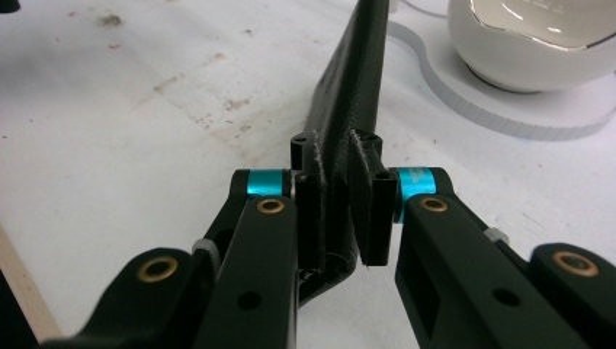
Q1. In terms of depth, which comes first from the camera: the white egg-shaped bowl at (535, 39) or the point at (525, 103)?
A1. white egg-shaped bowl at (535, 39)

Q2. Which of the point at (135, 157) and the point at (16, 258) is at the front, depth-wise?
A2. point at (16, 258)

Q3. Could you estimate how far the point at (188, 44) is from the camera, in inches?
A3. 12.8

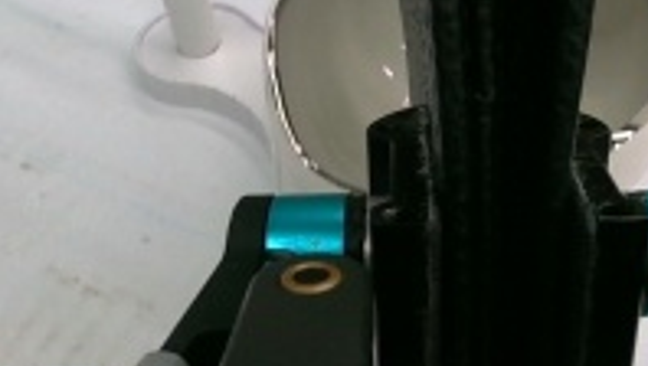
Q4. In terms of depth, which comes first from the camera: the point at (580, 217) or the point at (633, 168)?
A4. point at (580, 217)

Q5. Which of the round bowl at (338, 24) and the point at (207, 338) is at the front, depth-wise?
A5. point at (207, 338)

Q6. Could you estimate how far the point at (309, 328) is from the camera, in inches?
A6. 2.7

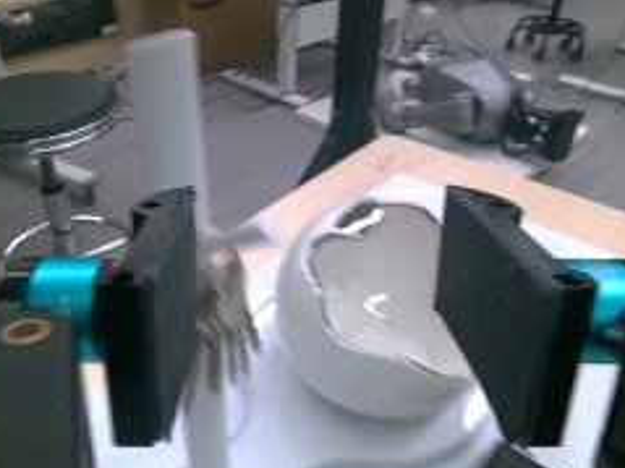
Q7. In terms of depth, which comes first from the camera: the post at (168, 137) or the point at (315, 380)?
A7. post at (168, 137)

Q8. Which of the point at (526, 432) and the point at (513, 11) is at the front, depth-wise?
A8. point at (526, 432)

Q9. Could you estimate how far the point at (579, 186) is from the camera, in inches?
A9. 74.7

